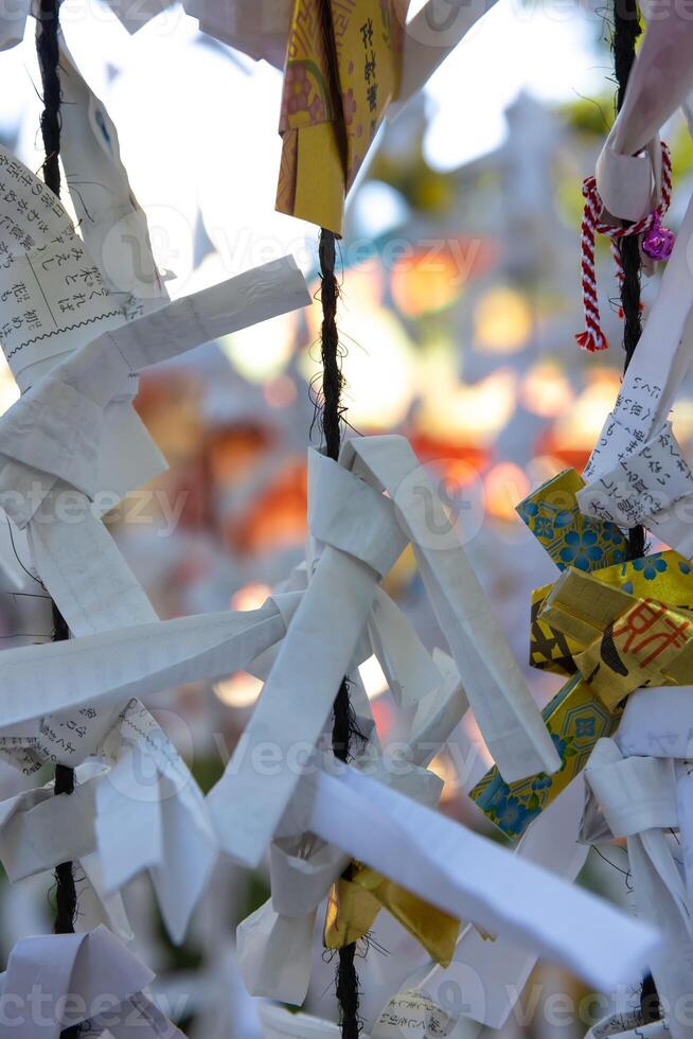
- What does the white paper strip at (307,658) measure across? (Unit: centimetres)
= 1.6
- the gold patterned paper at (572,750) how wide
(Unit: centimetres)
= 1.8
